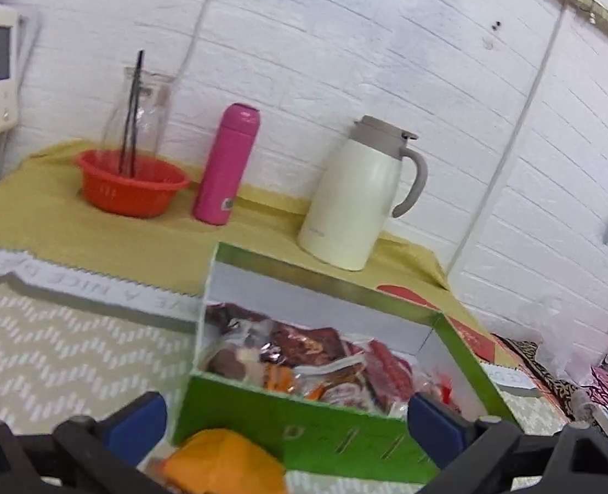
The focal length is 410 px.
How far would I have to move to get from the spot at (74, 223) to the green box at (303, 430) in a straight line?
39.8 cm
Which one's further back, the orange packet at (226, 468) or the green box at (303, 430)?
The green box
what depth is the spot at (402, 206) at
64.8 cm
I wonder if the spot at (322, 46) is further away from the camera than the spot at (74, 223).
Yes
